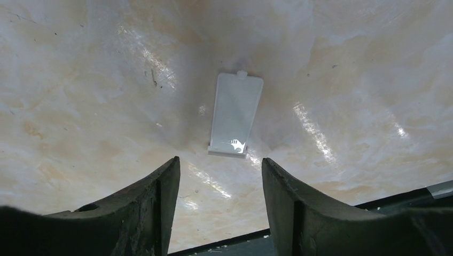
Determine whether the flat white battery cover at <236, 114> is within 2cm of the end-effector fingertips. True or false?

False.

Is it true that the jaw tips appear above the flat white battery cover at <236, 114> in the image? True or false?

False.

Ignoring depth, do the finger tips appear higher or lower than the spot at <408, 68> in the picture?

Lower.

